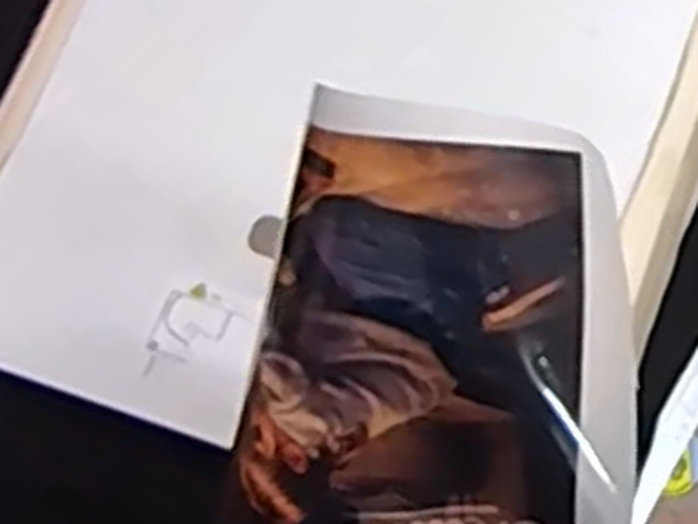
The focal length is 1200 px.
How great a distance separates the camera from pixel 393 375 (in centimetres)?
28.3

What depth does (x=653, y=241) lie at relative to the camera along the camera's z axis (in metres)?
0.673

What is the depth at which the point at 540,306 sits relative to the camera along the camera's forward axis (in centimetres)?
26.4

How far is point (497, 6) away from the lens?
2.384ft

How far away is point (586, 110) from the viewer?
69.4cm

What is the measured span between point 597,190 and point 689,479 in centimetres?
57.0

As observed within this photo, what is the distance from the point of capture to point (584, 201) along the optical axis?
0.267 meters

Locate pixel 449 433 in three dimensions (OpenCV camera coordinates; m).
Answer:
(0.024, 0.041, 0.283)

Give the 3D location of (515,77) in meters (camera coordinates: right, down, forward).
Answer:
(0.099, -0.109, 0.709)

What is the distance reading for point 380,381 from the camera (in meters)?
0.285

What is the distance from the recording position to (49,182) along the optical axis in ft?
2.450

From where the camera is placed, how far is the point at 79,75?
0.761 m

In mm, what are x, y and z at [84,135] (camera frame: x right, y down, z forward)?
(-151, -73, 750)
